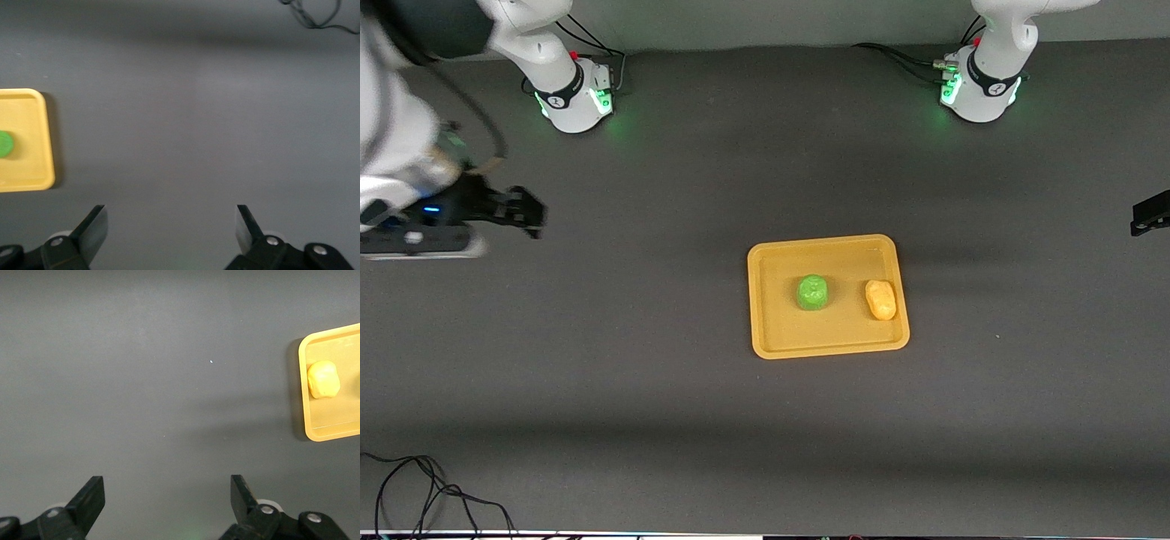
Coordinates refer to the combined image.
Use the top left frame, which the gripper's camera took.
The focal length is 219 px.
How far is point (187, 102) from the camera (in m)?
0.594
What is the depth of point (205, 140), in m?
0.613
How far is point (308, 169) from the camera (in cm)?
64.9
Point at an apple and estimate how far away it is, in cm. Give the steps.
Location: (4, 144)
Endpoints: (6, 132), (6, 155)
Apparent size = 155 − 132 = 23 px
Real size ≈ 5.9 cm
Depth = focal length × real size ÷ apparent size = 219 × 5.9 ÷ 23 = 56.2 cm
